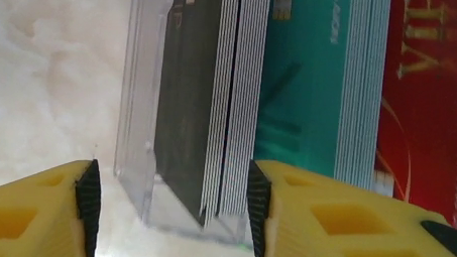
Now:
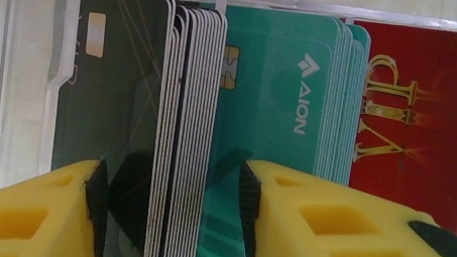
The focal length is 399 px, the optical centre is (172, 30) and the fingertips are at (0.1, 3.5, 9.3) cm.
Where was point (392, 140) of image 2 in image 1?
[430, 56]
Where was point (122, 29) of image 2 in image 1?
out of view
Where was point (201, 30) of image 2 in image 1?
out of view
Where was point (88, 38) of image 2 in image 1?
out of view
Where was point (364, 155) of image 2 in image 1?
[407, 72]
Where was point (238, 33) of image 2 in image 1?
out of view
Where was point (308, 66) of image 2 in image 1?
out of view
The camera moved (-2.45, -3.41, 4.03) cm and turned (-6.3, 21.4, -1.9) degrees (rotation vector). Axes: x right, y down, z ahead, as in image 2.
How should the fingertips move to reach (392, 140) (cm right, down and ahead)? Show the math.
Same point in image 1: (430, 56)
Lens distortion: small
Corrected for the turn = (430, 56) rotated by (6.3, -21.4, 1.9) degrees = (253, 16)
Shift in x = 253 − 392 = -139 px
Pixels from centre = 253 − 172 = 81 px
Depth = (focal length × move right − pixels from centre × move ahead) ÷ shift = (399 × (-2.45) − 81 × 4.03) ÷ (-139) = (-977.55 − 326.43) ÷ (-139) = -1303.98 ÷ (-139) = 9.4 cm
Right of the camera = (x − centre x) × depth ÷ focal length = (392 − 172) × 9.4 ÷ 399 = 5.2 cm
Down from the camera = (y − centre y) × depth ÷ focal length = (140 − 30) × 9.4 ÷ 399 = 2.6 cm
Offset = (right, down, depth) − fingertips = (5.2, 2.6, 9.4) − (0.1, 3.5, 9.3) = (5.1, -0.9, 0.1) cm
Between the fingers? no
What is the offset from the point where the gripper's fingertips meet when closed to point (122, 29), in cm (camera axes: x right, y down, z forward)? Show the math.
Same point in image 1: out of view, so can't triangulate
Depth ≈ 9.3 cm
Right of the camera = (x − centre x) × depth ÷ focal length = (122 − 172) × 9.3 ÷ 399 = -1.2 cm
Down from the camera = (y − centre y) × depth ÷ focal length = (29 − 30) × 9.3 ÷ 399 = 0.0 cm
Offset = (right, down, depth) − fingertips = (-1.2, 0.0, 9.3) − (0.1, 3.5, 9.3) = (-1.3, -3.5, 0.0) cm
Between the fingers? no
